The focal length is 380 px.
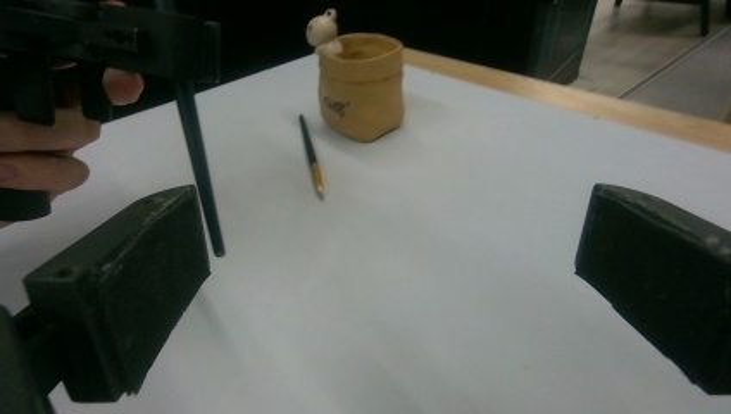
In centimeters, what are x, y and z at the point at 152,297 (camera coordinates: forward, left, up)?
(6.7, 3.8, -1.6)

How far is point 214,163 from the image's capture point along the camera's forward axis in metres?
0.346

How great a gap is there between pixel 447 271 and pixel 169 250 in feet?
0.584

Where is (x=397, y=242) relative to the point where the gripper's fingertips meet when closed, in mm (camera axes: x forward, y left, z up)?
(134, -12, -17)

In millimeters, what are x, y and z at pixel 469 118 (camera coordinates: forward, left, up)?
(372, -104, 88)

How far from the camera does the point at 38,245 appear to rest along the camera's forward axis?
27.4 cm

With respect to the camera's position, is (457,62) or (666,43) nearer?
(457,62)

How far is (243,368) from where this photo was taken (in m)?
0.188

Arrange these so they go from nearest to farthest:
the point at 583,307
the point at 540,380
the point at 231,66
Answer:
the point at 540,380 → the point at 583,307 → the point at 231,66

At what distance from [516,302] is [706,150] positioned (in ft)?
0.757

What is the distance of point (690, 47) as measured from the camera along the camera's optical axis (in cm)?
236.9

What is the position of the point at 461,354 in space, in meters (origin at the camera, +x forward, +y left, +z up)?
(0.183, -0.047, -0.072)

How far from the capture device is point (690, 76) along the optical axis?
2.029m

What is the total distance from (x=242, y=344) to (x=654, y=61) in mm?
2892

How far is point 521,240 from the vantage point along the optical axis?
0.238 meters

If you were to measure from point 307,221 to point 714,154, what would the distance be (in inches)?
12.60

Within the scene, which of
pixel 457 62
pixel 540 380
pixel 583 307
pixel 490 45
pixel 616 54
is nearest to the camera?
pixel 540 380

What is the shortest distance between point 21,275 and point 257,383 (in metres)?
0.198

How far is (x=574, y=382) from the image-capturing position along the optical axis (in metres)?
0.168

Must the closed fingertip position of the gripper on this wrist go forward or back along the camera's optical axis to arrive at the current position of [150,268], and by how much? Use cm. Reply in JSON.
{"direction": "back", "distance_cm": 4.6}

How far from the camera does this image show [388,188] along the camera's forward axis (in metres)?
0.293

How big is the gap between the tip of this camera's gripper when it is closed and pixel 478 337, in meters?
0.109

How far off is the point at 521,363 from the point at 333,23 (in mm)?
292

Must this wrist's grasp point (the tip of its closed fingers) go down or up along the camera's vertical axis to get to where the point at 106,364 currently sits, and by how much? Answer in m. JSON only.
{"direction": "down", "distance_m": 0.018}

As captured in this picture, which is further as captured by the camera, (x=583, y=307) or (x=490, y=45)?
(x=490, y=45)

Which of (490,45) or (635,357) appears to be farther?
(490,45)

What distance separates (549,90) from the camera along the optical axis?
1.470ft
